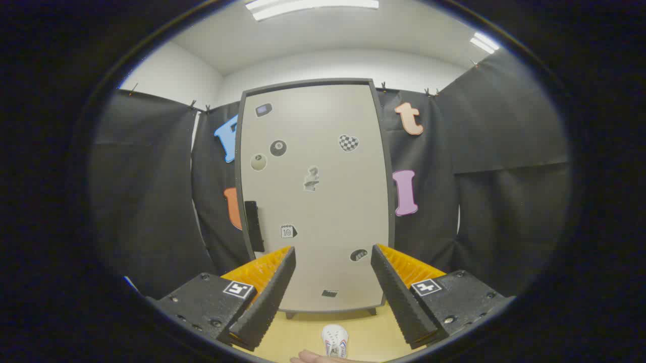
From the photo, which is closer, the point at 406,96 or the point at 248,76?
the point at 406,96

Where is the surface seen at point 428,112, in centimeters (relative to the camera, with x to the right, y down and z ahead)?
(71.6, -57.4, 87.8)

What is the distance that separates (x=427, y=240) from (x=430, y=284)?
3.837 ft

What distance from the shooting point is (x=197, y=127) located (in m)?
0.973

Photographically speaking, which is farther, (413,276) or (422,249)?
(422,249)

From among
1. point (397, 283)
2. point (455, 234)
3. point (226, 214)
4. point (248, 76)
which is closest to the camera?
point (397, 283)

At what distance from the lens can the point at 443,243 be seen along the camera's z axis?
0.841 meters

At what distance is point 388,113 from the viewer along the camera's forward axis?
101.1cm

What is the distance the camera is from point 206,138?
101.8 centimetres

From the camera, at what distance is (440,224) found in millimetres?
882

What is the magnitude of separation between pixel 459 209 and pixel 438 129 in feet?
2.091

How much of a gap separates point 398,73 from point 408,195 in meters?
1.393

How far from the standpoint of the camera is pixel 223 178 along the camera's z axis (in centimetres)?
101.9

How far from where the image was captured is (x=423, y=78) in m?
1.099

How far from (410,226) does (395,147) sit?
0.631m

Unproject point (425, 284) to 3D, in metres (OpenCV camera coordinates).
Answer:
(0.058, 0.069, 0.063)

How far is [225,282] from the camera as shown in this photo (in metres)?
0.063
